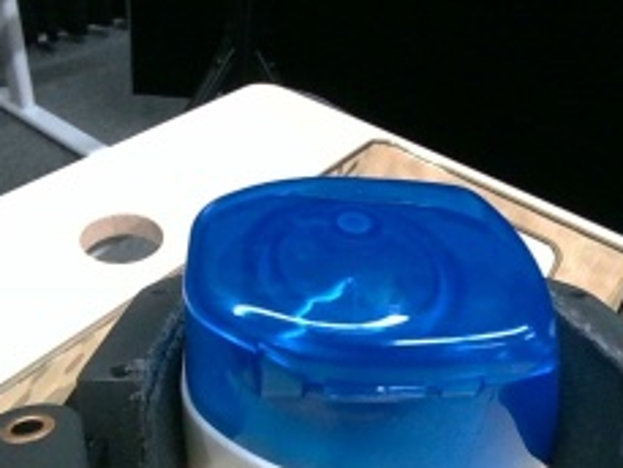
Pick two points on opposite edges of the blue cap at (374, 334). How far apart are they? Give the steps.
Physical size: about 4.6 cm
Opposite edges: (189, 334), (553, 334)
Apparent size = 553 - 189 = 364 px
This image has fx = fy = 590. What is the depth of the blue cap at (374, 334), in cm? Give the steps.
Depth = focal length * physical size / apparent size = 590 * 4.6 / 364 = 7.5 cm
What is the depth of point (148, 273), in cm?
33.9
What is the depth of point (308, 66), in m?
1.324
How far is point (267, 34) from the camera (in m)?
1.401
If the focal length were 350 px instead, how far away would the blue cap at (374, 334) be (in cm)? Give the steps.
Depth = focal length * physical size / apparent size = 350 * 4.6 / 364 = 4.4 cm
